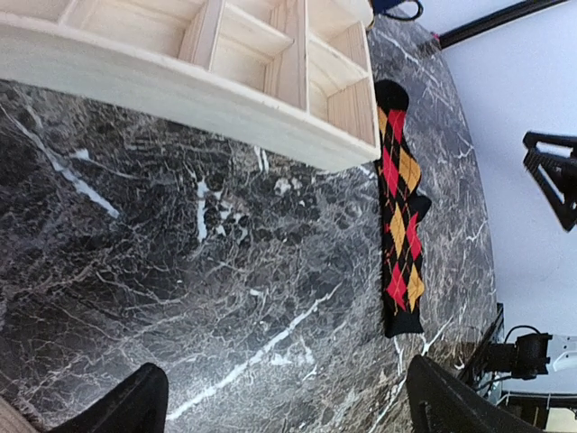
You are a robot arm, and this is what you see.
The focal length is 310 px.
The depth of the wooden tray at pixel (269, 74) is 233 millimetres.
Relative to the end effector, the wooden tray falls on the left.
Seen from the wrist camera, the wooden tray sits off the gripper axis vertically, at 98 millimetres up.
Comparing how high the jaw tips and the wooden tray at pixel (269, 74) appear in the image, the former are lower.
